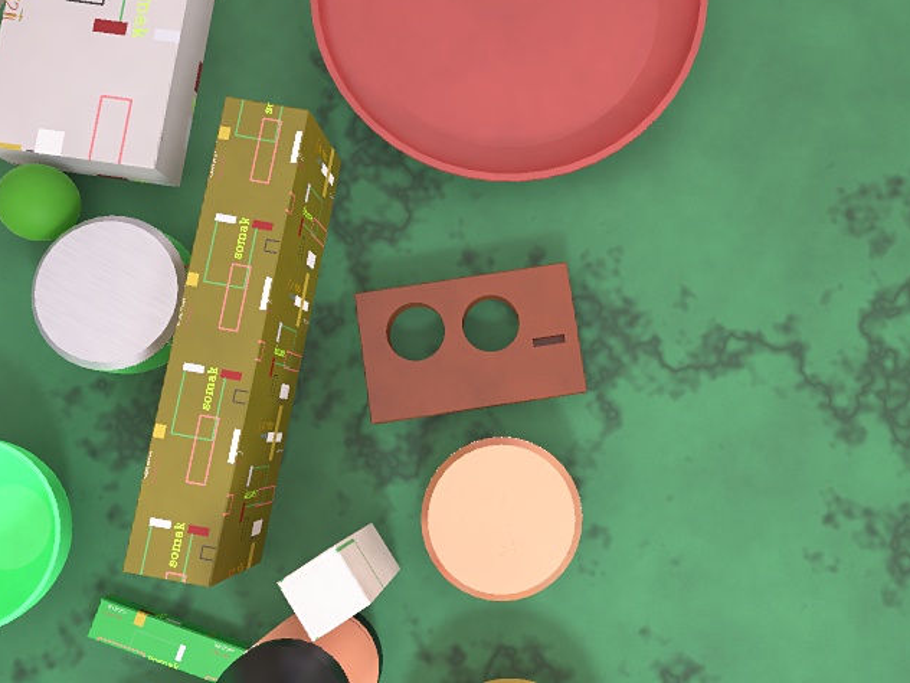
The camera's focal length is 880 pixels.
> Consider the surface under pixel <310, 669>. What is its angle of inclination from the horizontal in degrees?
About 58 deg
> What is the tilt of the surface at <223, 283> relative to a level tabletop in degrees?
About 0 deg
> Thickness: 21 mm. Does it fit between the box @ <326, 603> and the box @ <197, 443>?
Yes
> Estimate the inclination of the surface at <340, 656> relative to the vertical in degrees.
About 0 deg
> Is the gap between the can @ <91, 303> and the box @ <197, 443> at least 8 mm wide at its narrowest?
Yes
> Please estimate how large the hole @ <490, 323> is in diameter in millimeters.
About 32 mm
